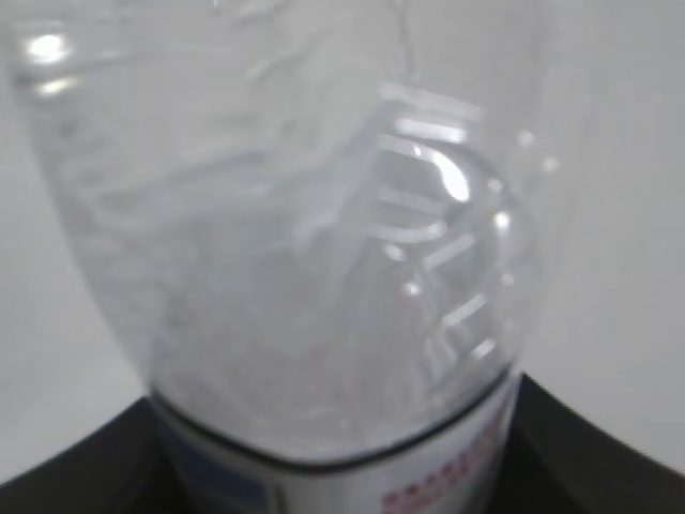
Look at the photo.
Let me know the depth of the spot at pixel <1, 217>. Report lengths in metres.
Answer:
Approx. 0.267 metres.
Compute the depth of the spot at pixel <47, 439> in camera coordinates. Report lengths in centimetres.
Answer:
Approx. 28.6 centimetres.
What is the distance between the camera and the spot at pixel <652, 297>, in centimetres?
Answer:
Approx. 29.9 centimetres.
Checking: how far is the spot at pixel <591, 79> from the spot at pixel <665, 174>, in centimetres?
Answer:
Approx. 8.1 centimetres.
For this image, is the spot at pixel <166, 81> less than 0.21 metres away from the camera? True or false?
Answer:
False.
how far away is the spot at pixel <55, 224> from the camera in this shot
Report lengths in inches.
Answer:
Approx. 11.7 inches.
